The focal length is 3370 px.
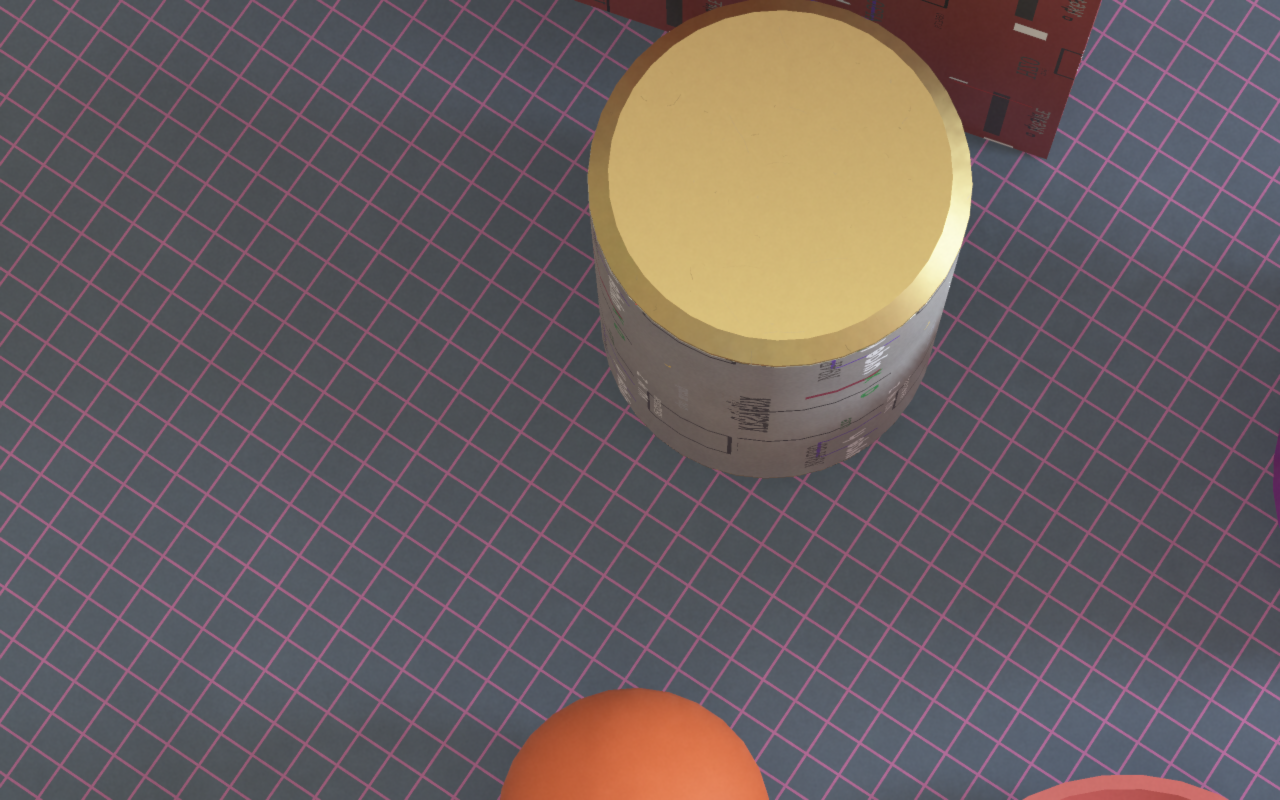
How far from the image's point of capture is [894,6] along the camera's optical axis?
0.701m

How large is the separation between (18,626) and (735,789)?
0.168 metres

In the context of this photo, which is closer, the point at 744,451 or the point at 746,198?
the point at 746,198

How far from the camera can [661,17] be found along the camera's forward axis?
29.87 inches

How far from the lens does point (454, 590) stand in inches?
29.06

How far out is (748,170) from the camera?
2.115ft

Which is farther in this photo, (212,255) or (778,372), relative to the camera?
(212,255)

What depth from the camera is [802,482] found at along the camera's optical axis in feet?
2.437

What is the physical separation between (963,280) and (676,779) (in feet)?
0.476

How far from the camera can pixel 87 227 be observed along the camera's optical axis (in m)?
0.759

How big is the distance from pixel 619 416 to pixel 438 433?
1.59 inches

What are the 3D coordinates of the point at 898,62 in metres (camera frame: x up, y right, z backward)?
(0.065, 0.050, -0.649)

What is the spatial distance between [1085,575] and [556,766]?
13.3 centimetres

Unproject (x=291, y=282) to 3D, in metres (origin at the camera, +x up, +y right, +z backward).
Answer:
(0.026, -0.078, -0.755)

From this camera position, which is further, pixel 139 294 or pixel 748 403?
pixel 139 294

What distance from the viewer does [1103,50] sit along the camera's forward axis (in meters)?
0.765

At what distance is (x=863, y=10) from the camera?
2.327 ft

